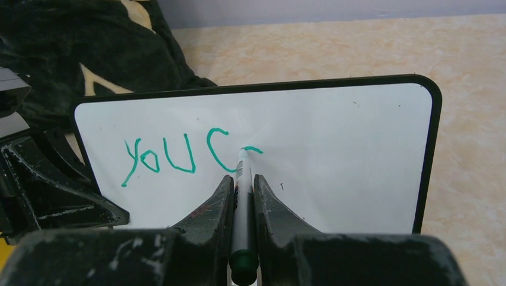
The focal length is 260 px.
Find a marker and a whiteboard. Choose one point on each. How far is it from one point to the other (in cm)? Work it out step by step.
Marker: pixel (243, 261), depth ≈ 8.3 cm
Whiteboard: pixel (338, 132), depth ≈ 19.0 cm
Offset across the image ≈ 8.1 cm
Depth offset = 19.0 − 8.3 = 10.7 cm
Straight-line distance = √(offset across the image² + depth offset²) = √(8.1² + 10.7²) = 13.4 cm
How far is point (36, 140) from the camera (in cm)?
25.3
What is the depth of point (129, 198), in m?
0.256
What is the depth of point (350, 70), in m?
0.450
